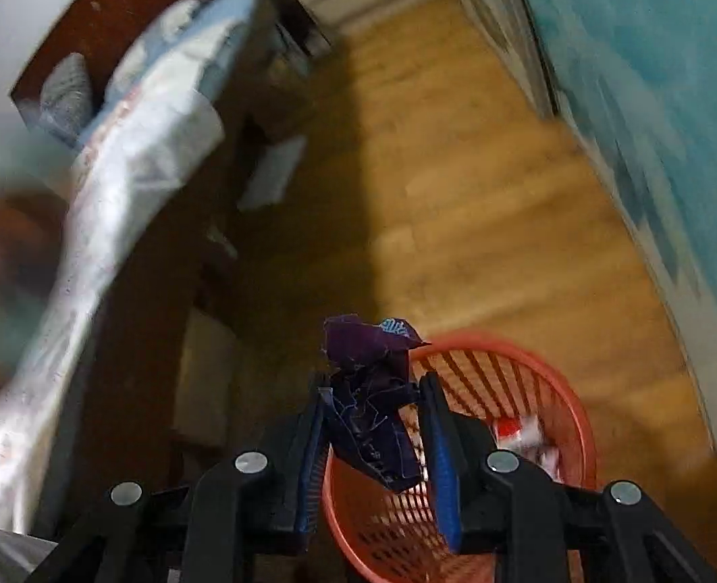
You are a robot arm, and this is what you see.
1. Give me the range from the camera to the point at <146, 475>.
About 44.9 cm.
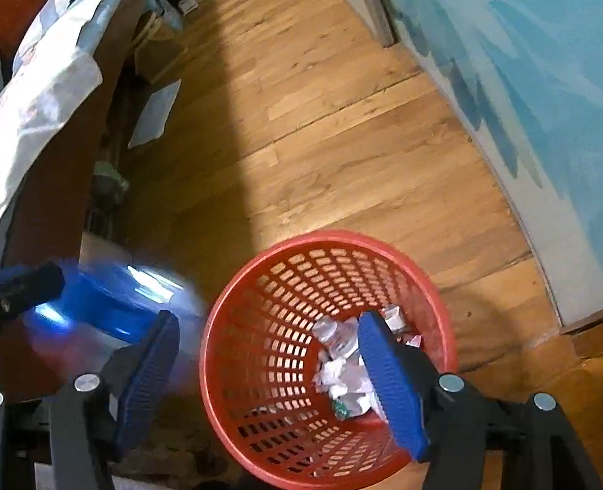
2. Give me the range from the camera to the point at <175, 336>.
About 11.2 cm.
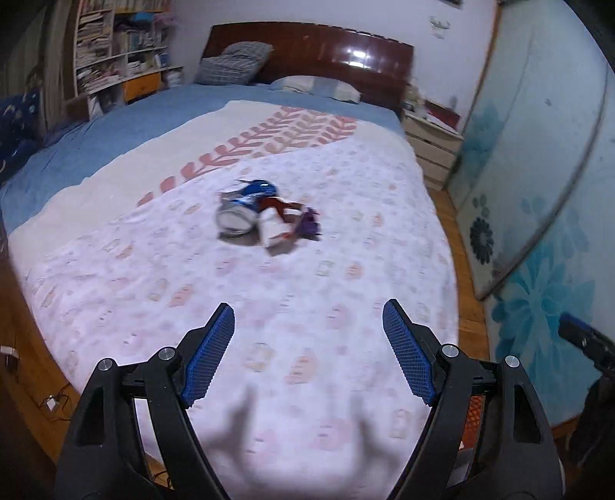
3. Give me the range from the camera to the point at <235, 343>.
About 18.7 cm.
